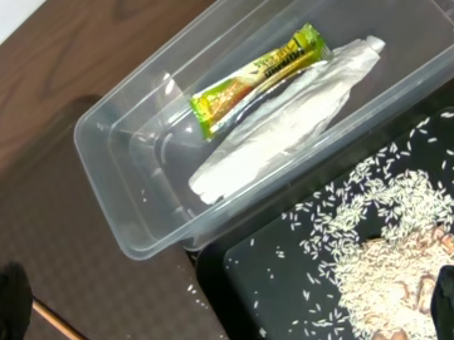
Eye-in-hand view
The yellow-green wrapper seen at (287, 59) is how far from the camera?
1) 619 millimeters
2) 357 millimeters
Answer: 2)
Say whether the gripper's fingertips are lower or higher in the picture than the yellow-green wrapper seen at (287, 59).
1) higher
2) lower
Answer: 2)
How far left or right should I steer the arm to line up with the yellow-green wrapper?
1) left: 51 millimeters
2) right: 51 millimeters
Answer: 2)
